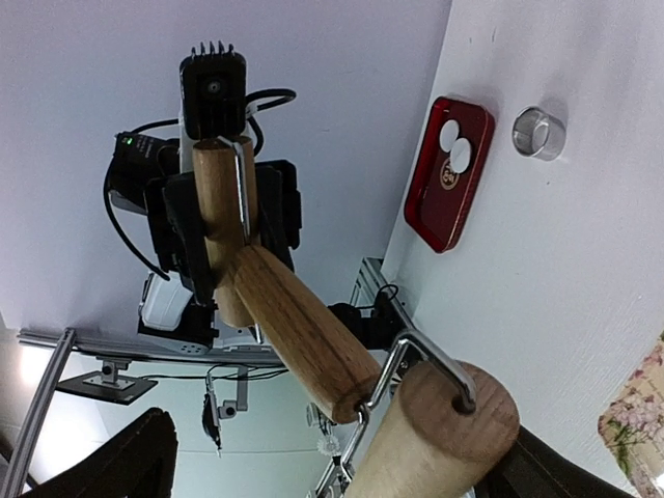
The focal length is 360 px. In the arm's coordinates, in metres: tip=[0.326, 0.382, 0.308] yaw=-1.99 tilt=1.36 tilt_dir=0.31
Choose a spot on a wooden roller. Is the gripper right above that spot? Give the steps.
Wooden roller: pixel (409, 450)
Going straight down, the gripper lands: right of the picture
Error right in the picture ~ 0.031 m (measured parallel to the ground, though from here the point appears left of the landing spot)
Error up in the picture ~ -0.003 m
Picture right, in the arm's axes = (cos(yaw), sin(yaw)) = (cos(-1.99), sin(-1.99)) = (-0.407, -0.913)
Picture up, in the arm's axes = (-sin(yaw), cos(yaw)) = (0.913, -0.407)
Move = error right * picture right + error up * picture up = 0.031 * (-0.407, -0.913) + (-0.003) * (0.913, -0.407) = (-0.015, -0.027) m
Target = tip + move = (0.326, 0.382) + (-0.015, -0.027) = (0.311, 0.355) m
Length of the move = sqrt((-0.015)**2 + (-0.027)**2) = 0.031 m
Lined up (within 0.02 m)? 0.031 >= 0.02, so no
